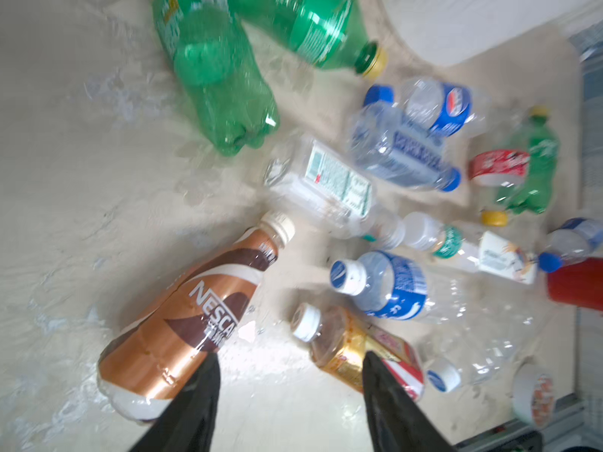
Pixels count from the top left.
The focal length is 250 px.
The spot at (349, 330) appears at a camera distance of 9.3 in.
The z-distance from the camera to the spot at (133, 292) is 7.7 in.
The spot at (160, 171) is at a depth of 8.0 in.
